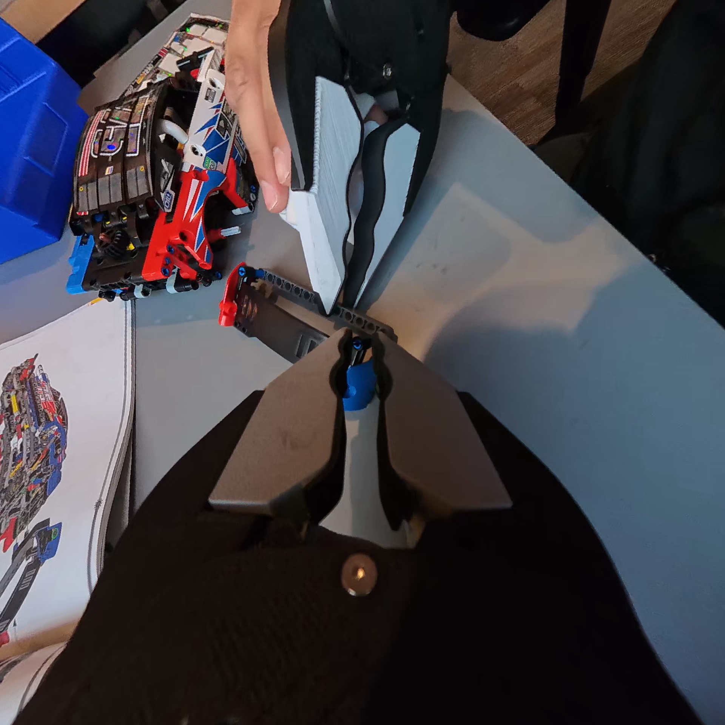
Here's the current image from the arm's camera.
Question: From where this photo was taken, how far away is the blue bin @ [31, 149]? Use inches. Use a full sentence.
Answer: Relative to the camera, the blue bin @ [31, 149] sits at a depth of 11.8 in.

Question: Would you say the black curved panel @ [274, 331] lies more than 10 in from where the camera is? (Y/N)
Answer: N.

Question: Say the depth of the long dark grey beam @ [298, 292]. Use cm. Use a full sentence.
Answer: The z-distance from the camera to the long dark grey beam @ [298, 292] is 19.1 cm.

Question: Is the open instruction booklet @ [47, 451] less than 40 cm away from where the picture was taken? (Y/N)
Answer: Y.

